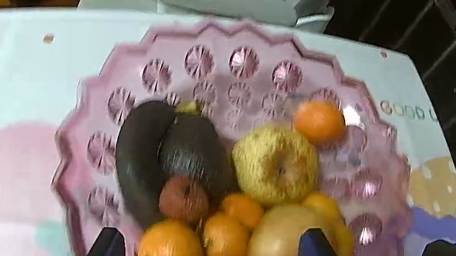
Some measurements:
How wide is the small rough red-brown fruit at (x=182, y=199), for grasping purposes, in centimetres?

Around 3.2 centimetres, I'd say.

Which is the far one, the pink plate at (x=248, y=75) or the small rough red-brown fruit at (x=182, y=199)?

The pink plate is the more distant one.

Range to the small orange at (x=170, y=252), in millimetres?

It's 195 millimetres away.

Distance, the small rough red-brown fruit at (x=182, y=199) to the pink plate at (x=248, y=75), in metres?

I'd say 0.157 metres.

